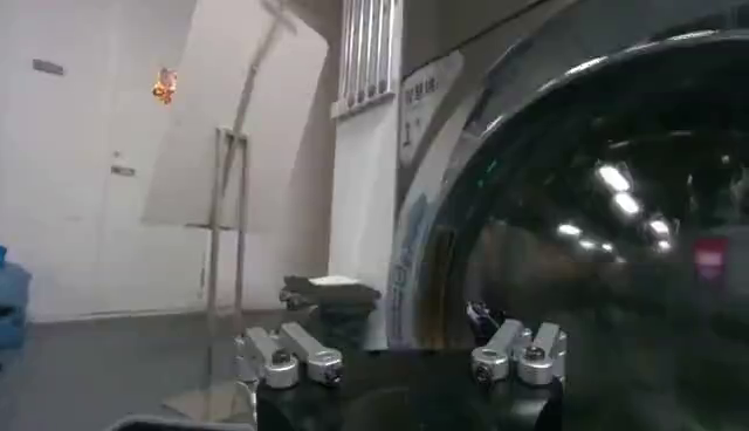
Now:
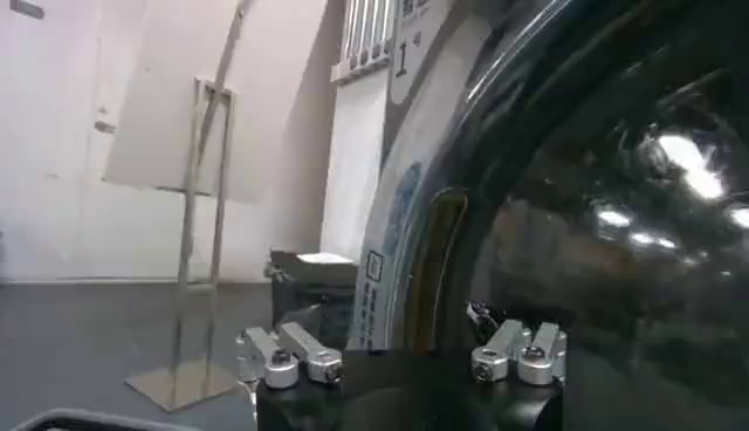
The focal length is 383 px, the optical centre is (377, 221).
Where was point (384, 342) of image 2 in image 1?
[410, 323]
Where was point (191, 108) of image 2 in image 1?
[213, 153]
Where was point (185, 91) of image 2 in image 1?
[208, 140]
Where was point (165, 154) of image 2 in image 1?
[193, 195]
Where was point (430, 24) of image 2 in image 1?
[426, 113]
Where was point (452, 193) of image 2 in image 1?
[447, 226]
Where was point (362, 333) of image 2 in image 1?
[393, 320]
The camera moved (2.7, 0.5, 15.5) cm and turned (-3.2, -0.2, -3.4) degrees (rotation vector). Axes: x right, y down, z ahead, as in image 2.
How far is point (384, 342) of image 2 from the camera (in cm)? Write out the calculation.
In image 1: (410, 323)
Lens distortion: small
With the camera's turn undone = (410, 323) rotated by (3.2, 0.2, 3.4) degrees = (406, 302)
Disparity in y = 302 - 342 = -40 px
Pixels from centre = 302 - 221 = 81 px
Depth = (focal length * move down - pixels from centre * move ahead) / disparity = (383 * 0.5 - 81 * 15.5) / (-40) = (191.5 - 1255.5) / (-40) = -1064 / (-40) = 26.6 cm
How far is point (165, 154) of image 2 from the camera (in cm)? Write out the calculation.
In image 1: (193, 195)
Lens distortion: small
With the camera's turn undone = (193, 195) rotated by (3.2, 0.2, 3.4) degrees = (196, 163)
Disparity in x = 196 - 165 = 31 px
Pixels from centre = 196 - 377 = -181 px
Depth = (focal length * move right - pixels from centre * move ahead) / disparity = (383 * 2.7 - (-181) * 15.5) / 31 = (1034.1 - (-2805.5)) / 31 = 3839.6 / 31 = 123.9 cm
